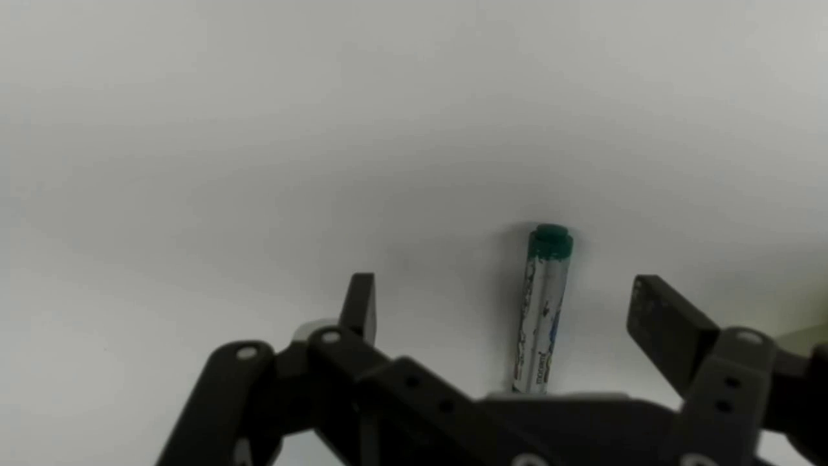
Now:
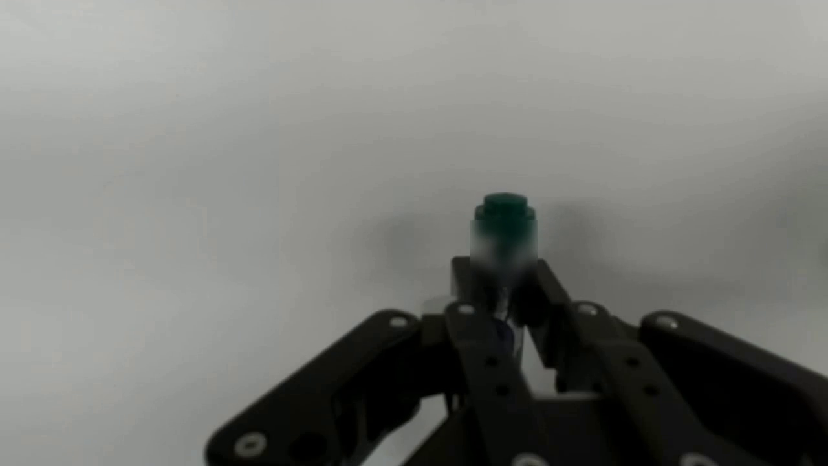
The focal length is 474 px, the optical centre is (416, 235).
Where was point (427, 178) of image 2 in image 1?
[420, 239]
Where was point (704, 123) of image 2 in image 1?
[653, 248]
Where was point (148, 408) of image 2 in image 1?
[132, 372]
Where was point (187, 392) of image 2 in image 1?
[171, 366]
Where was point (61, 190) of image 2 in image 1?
[87, 177]
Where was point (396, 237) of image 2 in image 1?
[382, 280]
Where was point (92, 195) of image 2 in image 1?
[116, 187]
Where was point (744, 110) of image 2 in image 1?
[686, 245]
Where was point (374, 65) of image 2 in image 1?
[397, 138]
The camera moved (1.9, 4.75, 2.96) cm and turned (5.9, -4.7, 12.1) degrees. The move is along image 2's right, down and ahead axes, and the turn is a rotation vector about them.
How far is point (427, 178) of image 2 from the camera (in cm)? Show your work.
Match in image 1: (420, 239)
Lens distortion: small
Corrected for the turn = (420, 239) rotated by (-5.9, 4.7, -12.1) degrees = (465, 283)
Parallax in y = 283 - 178 = 105 px
Pixels from centre = 283 - 235 = 48 px
Depth = (focal length * move down - pixels from centre * move ahead) / parallax = (474 * 4.75 - 48 * 2.96) / 105 = (2251.5 - 142.08) / 105 = 2109.42 / 105 = 20.1 cm
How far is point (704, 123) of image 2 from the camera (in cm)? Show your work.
Match in image 1: (653, 248)
Lens distortion: small
Corrected for the turn = (653, 248) rotated by (-5.9, 4.7, -12.1) degrees = (707, 242)
Parallax in y = 242 - 123 = 119 px
Pixels from centre = 242 - 235 = 7 px
Depth = (focal length * move down - pixels from centre * move ahead) / parallax = (474 * 4.75 - 7 * 2.96) / 119 = (2251.5 - 20.72) / 119 = 2230.78 / 119 = 18.7 cm
